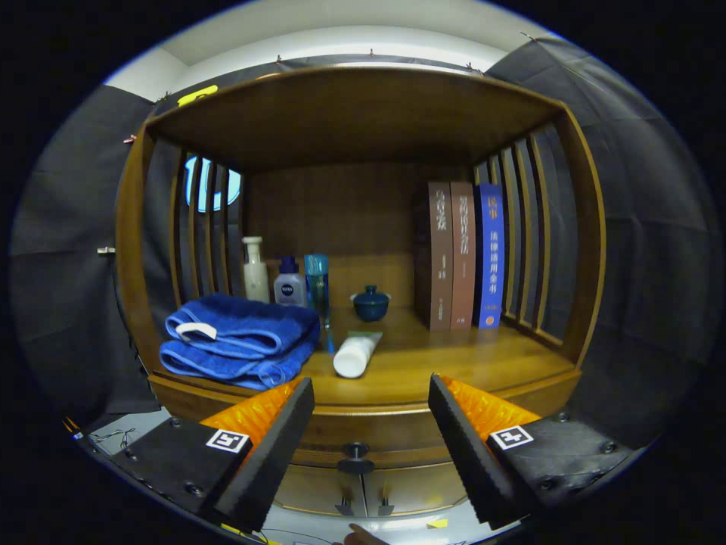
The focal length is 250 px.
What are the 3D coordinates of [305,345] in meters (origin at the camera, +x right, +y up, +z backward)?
(-0.073, -0.106, -0.297)

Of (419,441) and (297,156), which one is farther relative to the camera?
(297,156)

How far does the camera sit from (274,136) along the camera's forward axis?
0.320m

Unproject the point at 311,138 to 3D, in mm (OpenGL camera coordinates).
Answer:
(-86, 256, -350)

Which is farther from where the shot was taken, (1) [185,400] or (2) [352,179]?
(2) [352,179]

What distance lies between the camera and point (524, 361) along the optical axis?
0.776 feet

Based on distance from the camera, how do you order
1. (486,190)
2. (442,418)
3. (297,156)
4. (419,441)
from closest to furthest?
(442,418) → (419,441) → (486,190) → (297,156)

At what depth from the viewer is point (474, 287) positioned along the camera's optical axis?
0.380 meters

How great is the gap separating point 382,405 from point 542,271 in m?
0.286

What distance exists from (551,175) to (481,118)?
2.306 feet

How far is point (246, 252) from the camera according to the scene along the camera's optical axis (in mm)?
409

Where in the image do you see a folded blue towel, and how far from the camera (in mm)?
(237, 341), 238 mm

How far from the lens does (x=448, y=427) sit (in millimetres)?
87

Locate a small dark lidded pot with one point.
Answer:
(370, 303)

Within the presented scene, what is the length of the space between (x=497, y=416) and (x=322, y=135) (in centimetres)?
43.4

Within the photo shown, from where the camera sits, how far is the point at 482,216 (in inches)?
13.67

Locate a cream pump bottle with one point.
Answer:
[255, 270]

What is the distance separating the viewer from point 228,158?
375mm

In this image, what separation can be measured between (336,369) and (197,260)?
0.294 meters

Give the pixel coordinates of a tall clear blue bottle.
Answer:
(317, 281)

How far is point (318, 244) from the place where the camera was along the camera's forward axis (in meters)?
0.528
